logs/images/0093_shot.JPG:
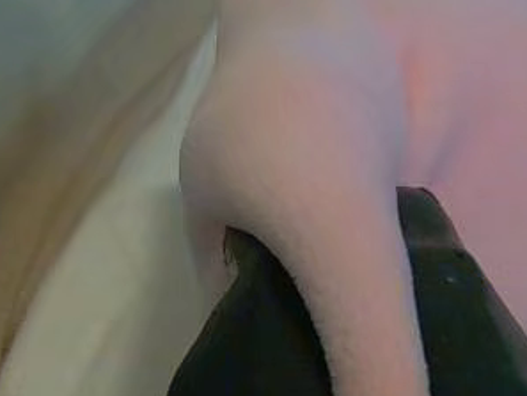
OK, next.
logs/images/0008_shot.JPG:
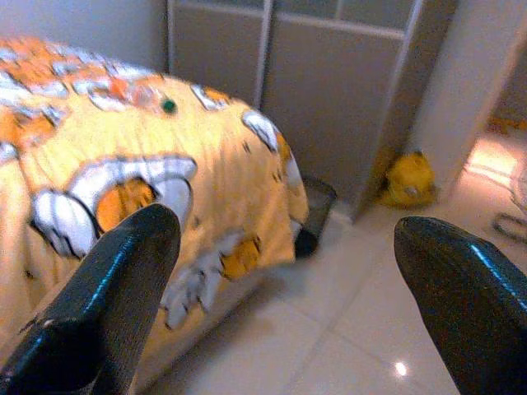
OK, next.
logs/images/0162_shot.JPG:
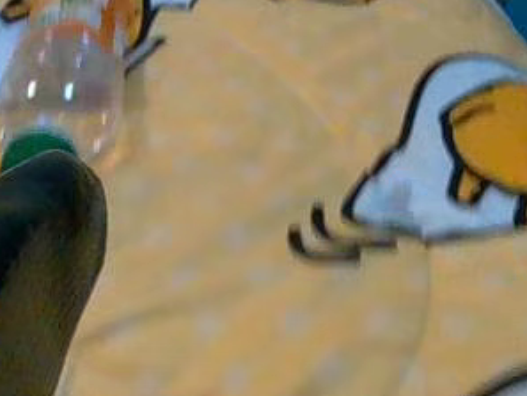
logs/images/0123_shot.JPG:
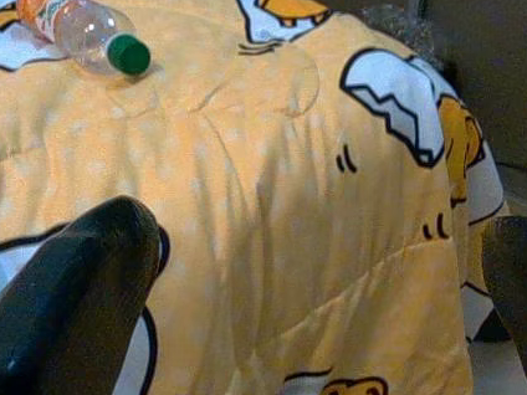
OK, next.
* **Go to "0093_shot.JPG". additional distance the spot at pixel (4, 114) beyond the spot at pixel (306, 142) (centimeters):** 26.4
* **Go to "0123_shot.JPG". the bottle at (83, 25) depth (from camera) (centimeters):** 42.3
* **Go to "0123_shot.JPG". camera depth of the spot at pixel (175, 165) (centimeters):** 34.6
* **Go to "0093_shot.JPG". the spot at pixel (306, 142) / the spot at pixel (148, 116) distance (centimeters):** 44.9
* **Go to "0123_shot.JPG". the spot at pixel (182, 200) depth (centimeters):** 33.4
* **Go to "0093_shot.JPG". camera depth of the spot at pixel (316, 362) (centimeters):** 6.3
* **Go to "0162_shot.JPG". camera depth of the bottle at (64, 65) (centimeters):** 32.3
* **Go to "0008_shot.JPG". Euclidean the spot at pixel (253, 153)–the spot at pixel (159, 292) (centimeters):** 68.4
